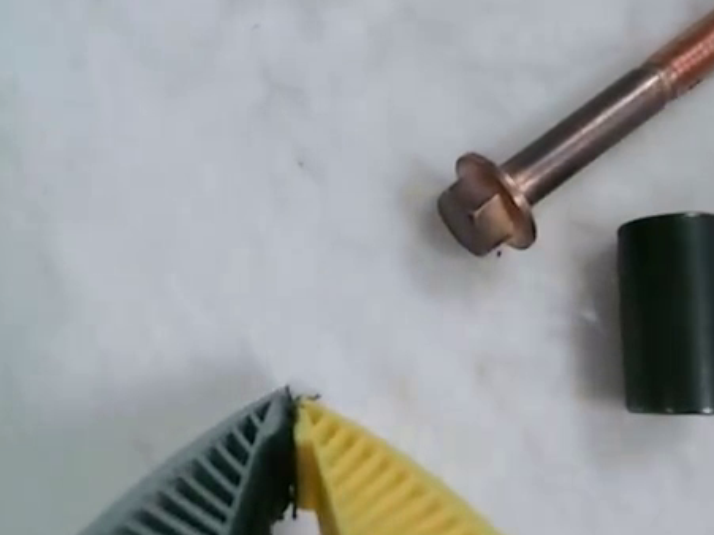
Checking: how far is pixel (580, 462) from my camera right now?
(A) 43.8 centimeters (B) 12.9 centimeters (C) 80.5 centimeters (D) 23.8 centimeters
B
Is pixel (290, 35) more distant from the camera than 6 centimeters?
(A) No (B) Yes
B
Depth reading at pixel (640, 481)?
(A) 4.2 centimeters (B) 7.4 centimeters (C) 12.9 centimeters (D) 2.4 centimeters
C
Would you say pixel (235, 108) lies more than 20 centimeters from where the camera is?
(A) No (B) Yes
A
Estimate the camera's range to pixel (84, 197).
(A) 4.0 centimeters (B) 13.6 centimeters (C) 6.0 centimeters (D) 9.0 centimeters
B
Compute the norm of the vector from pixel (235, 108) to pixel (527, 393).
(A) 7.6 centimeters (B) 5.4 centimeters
A
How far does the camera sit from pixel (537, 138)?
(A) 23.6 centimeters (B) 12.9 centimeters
B
